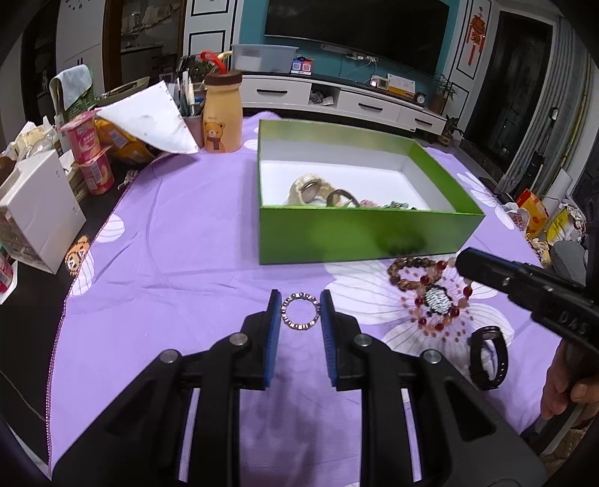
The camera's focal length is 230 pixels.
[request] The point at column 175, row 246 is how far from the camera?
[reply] The distance from the camera to the point at column 175, row 246 comes out to 21.7 cm.
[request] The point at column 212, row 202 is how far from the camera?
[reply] The distance from the camera to the point at column 212, row 202 comes out to 27.1 cm.
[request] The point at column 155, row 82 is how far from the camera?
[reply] The distance from the camera to the point at column 155, row 82 comes out to 241.7 cm.
